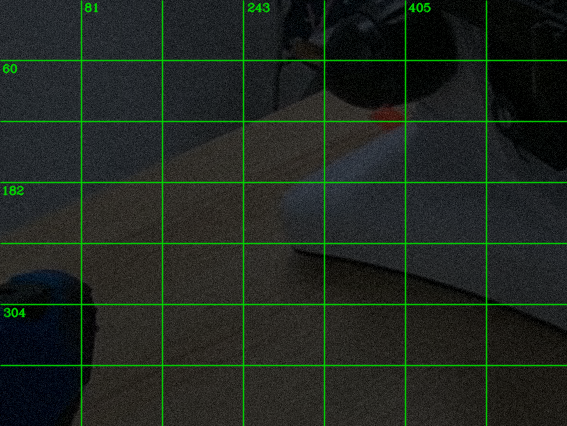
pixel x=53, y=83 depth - 1476 mm.
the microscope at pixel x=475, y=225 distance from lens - 366 mm.
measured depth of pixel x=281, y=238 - 493 mm.
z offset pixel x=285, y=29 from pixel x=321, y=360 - 1092 mm.
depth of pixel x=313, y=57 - 1393 mm.
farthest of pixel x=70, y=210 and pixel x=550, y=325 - Pixel x=70, y=210.
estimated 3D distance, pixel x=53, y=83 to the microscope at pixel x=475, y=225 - 1254 mm.
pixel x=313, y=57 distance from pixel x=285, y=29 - 130 mm.
